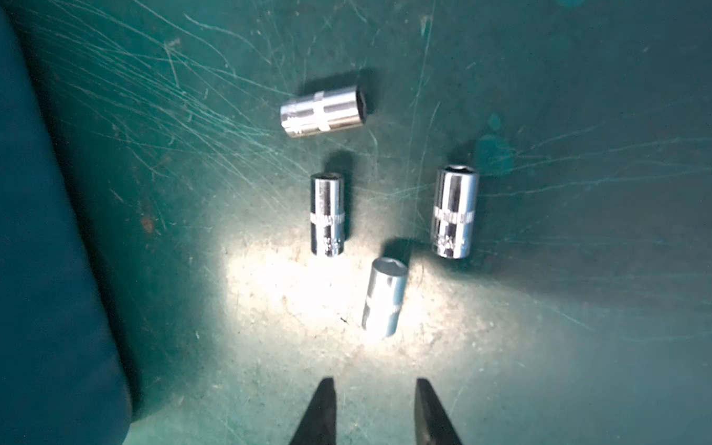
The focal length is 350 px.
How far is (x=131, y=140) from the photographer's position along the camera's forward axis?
0.143m

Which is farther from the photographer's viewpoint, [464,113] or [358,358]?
[358,358]

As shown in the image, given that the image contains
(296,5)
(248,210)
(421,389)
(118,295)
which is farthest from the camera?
(118,295)

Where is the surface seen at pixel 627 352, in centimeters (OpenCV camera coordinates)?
(8.9, 4.0, 11.5)

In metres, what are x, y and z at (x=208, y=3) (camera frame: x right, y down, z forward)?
(-0.051, -0.070, 0.120)

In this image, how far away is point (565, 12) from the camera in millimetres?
95

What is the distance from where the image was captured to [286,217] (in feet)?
0.441

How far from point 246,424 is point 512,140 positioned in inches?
6.33

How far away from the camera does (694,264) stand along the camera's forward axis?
0.338 ft

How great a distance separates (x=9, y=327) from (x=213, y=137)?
8.9 cm

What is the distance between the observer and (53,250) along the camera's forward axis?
5.43 inches

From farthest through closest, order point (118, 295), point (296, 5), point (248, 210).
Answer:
point (118, 295) > point (248, 210) > point (296, 5)

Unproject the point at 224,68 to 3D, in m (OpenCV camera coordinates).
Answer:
(-0.047, -0.051, 0.125)

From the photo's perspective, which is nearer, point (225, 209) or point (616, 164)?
point (616, 164)

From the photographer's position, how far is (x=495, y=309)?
12.3 centimetres

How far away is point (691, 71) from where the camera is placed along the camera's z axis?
0.299 ft

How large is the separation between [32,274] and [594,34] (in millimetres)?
196

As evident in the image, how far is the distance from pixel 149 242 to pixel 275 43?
9.6 centimetres

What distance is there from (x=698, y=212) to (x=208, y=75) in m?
0.162

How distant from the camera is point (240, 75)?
0.406ft

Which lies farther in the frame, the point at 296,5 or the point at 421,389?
the point at 296,5

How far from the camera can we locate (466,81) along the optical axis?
0.347 feet
